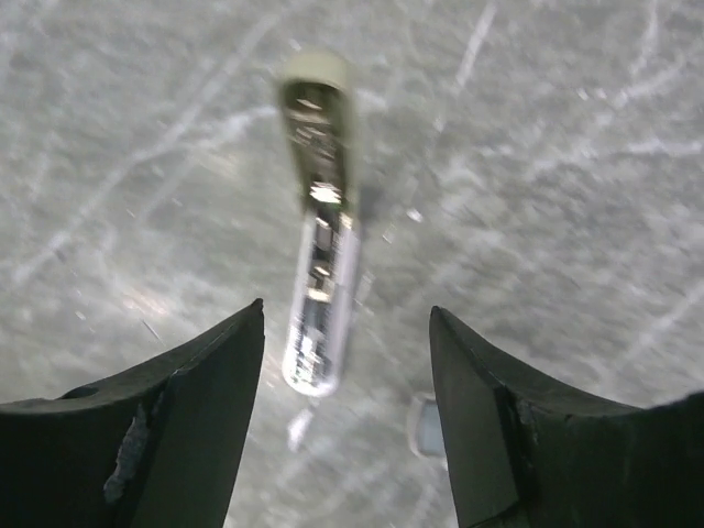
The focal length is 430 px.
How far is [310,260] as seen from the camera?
0.226m

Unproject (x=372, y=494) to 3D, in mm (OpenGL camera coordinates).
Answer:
(7, -131, -242)

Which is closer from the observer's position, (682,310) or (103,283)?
(682,310)

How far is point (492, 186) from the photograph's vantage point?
0.823 feet

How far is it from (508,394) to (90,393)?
0.073 metres

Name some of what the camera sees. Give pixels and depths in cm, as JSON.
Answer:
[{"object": "stapler", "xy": [318, 275], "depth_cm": 22.7}]

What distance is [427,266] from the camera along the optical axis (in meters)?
0.250

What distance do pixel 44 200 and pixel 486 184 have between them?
270mm

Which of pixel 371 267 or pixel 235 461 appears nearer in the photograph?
pixel 235 461

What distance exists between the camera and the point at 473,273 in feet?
0.813

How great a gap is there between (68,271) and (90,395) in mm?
232

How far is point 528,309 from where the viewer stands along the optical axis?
0.244m

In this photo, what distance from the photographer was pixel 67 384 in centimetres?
25.7

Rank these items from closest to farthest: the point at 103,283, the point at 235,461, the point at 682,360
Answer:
the point at 235,461 → the point at 682,360 → the point at 103,283

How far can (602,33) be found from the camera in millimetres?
254

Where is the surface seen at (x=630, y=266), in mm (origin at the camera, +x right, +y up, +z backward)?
(153, -3, -243)

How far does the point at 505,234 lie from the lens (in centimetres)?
24.8

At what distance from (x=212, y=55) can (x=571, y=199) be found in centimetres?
23.3
